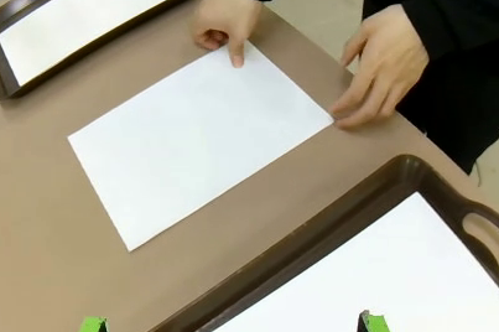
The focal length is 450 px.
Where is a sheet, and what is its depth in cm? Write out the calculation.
Location: (164, 152)
Opposite edges: (98, 194), (286, 77)
Apparent span = √((286 - 98)² + (194 - 77)²) = 221 px
Actual span ≈ 29.2 cm
Depth = focal length × actual span / apparent span = 450 × 29.2 / 221 = 59.5 cm
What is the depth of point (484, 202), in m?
0.43
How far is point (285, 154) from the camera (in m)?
0.53
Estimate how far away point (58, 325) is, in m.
0.47
